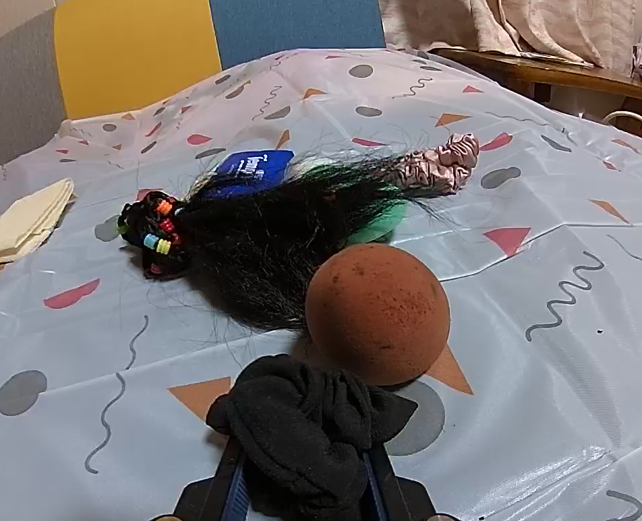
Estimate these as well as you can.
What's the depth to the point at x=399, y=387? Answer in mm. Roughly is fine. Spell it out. One hundred thirty-eight millimetres
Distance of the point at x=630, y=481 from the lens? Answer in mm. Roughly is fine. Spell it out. Ninety millimetres
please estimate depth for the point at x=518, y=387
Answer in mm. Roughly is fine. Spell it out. One hundred thirty millimetres
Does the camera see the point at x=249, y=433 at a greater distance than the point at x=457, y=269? No
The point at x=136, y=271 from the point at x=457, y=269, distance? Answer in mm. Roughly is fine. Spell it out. One hundred seventy-two millimetres
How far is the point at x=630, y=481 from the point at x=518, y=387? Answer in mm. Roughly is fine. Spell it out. Fifty-four millimetres
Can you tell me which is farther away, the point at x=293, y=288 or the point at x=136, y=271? The point at x=136, y=271
